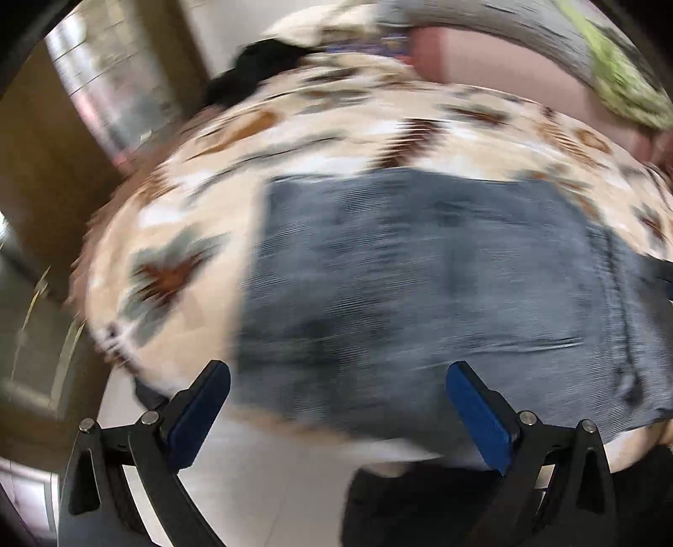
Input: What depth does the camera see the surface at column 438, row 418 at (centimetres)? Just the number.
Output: 10.8
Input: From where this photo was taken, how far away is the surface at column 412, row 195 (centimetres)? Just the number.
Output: 17.1
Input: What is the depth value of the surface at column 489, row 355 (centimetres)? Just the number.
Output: 11.4
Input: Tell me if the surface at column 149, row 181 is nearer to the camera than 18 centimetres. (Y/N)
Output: N
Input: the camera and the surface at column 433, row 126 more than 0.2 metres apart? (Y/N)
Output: Y
